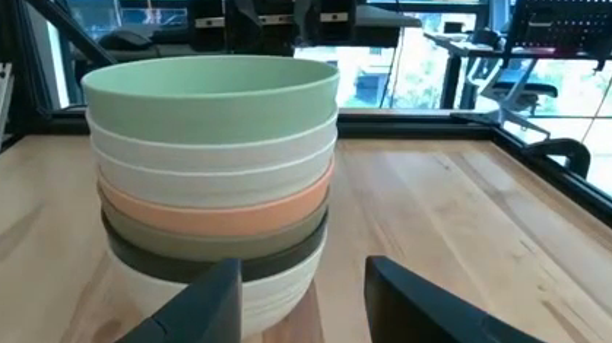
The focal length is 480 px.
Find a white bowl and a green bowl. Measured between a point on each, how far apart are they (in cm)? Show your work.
White bowl: pixel (273, 294), depth ≈ 28.1 cm
Green bowl: pixel (202, 99), depth ≈ 21.5 cm
Difference in the image plane ≈ 10.7 cm
Depth difference = 28.1 - 21.5 = 6.6 cm
Total distance = √(difference in the image plane² + depth difference²) = √(10.7² + 6.6²) = 12.6 cm
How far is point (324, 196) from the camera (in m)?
0.29
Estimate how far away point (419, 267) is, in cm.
42.0
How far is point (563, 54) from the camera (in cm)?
227.5
